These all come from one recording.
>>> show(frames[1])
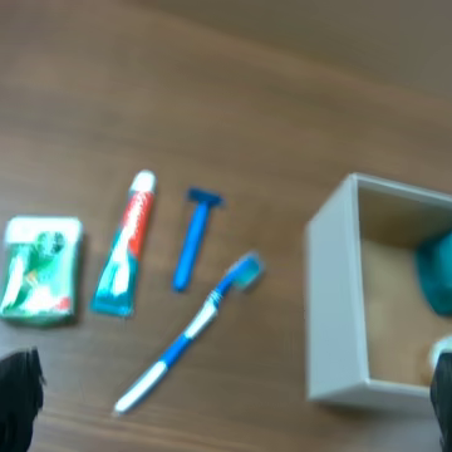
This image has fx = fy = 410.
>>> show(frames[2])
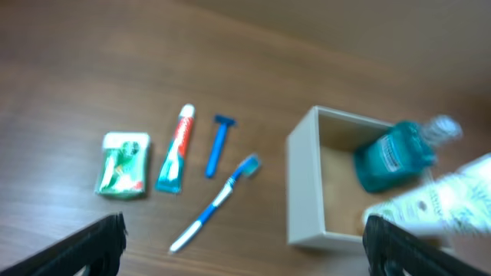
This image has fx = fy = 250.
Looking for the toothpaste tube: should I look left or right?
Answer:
Left.
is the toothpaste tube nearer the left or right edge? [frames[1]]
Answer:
Left.
